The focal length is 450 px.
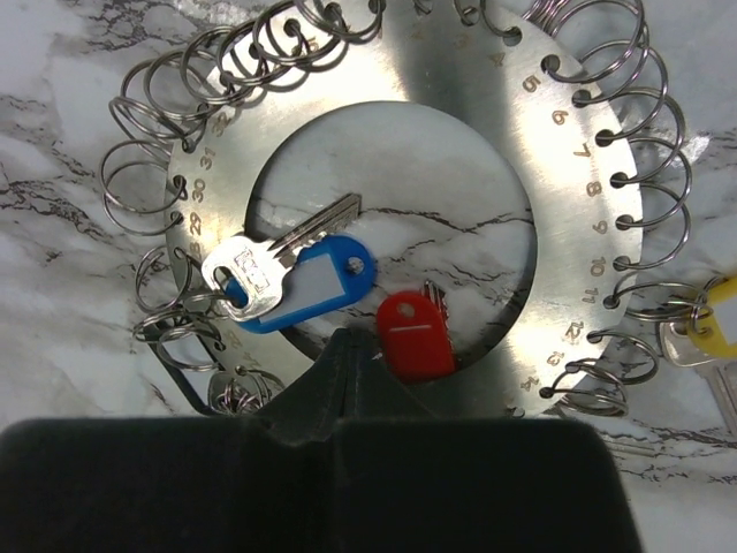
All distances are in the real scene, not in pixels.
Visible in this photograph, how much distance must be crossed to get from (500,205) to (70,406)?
18.8cm

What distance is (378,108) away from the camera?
12.4 cm

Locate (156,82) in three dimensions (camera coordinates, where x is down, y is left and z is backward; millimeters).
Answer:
(-57, 63, -131)

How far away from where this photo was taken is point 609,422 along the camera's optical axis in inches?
5.85

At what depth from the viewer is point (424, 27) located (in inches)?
4.38

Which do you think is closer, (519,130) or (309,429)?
(309,429)

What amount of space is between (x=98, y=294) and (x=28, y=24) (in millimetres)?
86

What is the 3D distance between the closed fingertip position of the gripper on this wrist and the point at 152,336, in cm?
7.4

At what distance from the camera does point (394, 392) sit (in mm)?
91

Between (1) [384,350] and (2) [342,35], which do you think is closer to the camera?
(2) [342,35]

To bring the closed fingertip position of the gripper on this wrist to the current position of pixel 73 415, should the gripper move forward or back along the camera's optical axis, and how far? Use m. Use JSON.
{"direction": "forward", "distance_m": 0.040}

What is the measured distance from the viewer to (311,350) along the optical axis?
154mm

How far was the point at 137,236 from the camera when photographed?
151 mm

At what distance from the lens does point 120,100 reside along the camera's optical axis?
13.2 centimetres

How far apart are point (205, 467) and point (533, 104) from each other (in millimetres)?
113

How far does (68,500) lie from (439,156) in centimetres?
11.4

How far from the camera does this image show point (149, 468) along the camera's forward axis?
3.2cm

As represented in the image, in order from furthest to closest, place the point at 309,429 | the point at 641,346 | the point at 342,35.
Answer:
the point at 641,346 > the point at 342,35 > the point at 309,429

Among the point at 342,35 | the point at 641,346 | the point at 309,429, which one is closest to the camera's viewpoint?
the point at 309,429

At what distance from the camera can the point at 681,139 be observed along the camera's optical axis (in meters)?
0.111

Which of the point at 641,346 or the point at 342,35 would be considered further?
the point at 641,346

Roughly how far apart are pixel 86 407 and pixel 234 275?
0.339 ft

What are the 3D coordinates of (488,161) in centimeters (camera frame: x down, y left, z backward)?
(-3.2, -3.2, -12.4)

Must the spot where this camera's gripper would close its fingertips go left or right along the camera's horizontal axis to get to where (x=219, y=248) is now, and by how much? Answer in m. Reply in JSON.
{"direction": "left", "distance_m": 0.041}

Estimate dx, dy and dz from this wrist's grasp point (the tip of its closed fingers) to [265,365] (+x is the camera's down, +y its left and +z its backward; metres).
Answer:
(0.010, 0.030, -0.007)

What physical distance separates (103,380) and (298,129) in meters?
0.130

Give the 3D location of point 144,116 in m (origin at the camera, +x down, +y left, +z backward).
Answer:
(-0.049, 0.069, -0.135)
